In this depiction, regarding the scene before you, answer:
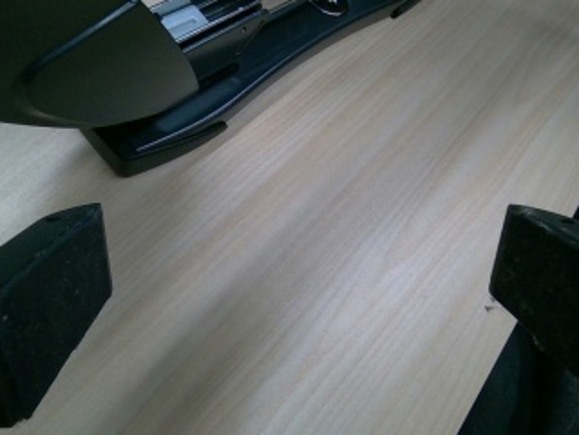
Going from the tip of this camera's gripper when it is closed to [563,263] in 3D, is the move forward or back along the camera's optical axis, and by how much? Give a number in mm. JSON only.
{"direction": "back", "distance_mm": 37}

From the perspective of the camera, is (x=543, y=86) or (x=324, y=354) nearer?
(x=324, y=354)

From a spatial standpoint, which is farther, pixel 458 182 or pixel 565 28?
pixel 565 28

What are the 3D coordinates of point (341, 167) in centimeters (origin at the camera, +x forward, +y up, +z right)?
(19.0, 2.4, 2.5)

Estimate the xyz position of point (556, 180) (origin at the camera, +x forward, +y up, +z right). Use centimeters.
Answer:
(23.4, 2.2, 15.5)

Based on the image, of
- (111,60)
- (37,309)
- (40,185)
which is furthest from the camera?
(40,185)

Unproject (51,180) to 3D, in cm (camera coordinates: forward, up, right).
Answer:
(14.8, 1.4, -9.3)

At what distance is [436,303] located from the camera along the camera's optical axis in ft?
0.606

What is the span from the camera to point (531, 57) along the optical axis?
0.261 m

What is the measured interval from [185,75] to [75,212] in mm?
61

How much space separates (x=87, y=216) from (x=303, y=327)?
0.340 ft

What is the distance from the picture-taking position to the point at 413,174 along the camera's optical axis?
203 millimetres

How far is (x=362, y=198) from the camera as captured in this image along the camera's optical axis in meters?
0.189

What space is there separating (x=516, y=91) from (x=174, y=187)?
0.216m

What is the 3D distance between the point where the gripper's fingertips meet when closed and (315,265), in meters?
0.063

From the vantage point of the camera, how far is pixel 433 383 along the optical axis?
172mm

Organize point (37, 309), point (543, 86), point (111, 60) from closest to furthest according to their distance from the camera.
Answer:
point (37, 309), point (111, 60), point (543, 86)

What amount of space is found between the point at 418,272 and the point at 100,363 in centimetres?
13.9

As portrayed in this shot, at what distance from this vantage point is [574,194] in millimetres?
235

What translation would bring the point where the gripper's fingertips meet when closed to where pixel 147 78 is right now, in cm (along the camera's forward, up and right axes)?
(-0.2, 4.2, -4.6)

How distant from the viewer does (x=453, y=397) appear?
0.568 feet

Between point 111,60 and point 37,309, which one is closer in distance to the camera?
point 37,309

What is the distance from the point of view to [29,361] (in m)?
0.063

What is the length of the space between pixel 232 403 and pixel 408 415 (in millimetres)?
74

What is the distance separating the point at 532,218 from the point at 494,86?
0.635 feet

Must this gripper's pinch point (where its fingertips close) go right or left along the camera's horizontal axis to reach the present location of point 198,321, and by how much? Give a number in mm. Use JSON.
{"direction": "left", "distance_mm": 40}

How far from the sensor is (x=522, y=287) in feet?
0.280
